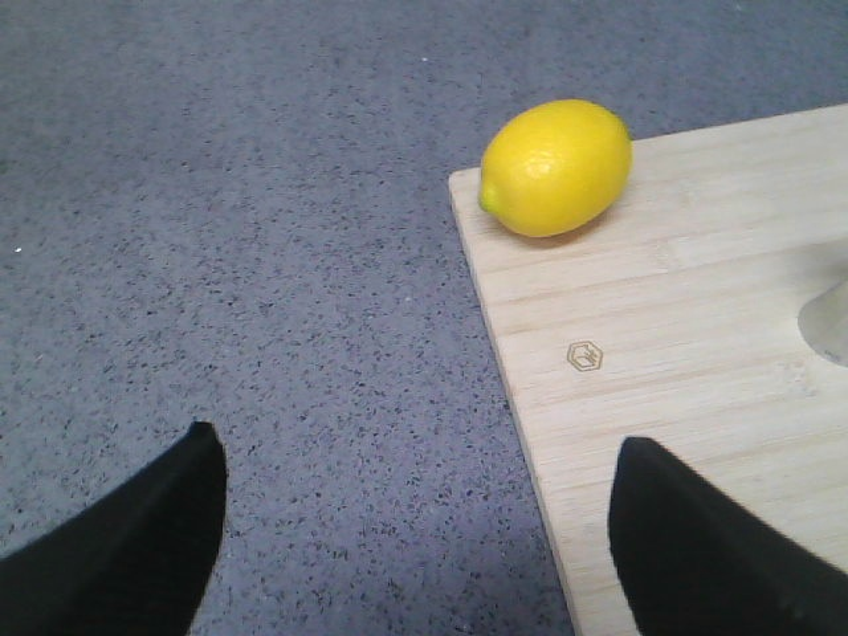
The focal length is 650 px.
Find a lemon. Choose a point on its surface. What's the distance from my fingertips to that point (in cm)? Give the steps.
Where the fingertips would meet: pixel (422, 477), depth ≈ 11.6 cm
Lemon: pixel (554, 166), depth ≈ 31.7 cm
Ahead = object depth - fingertip depth = 31.7 - 11.6 = 20.1 cm
Right of the fingertips ≈ 6.3 cm
Down from the fingertips ≈ -9.4 cm
Straight-line distance = √(ahead² + right² + down²) = √(20.1² + 6.3² + (-9.4)²) = 23.1 cm
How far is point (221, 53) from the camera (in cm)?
49.9
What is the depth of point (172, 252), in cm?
39.1
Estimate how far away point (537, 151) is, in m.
0.319
